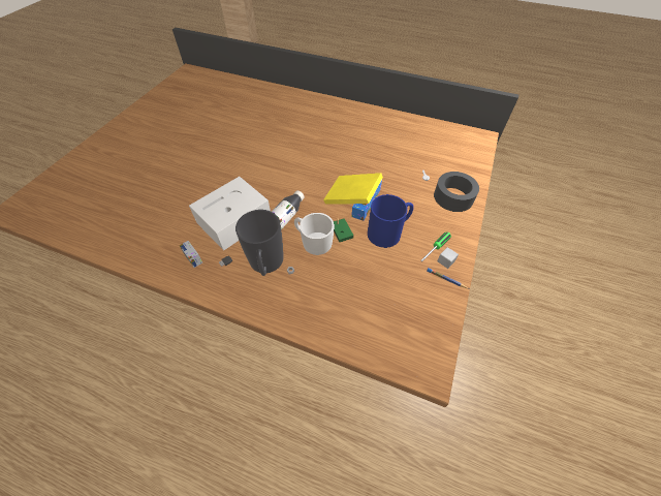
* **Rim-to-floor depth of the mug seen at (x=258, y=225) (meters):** 0.125 m
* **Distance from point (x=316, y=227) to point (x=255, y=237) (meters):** 0.158 m
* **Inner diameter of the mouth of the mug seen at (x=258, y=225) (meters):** 0.091 m
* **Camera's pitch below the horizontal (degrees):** 54°
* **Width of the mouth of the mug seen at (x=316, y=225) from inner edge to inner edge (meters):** 0.075 m
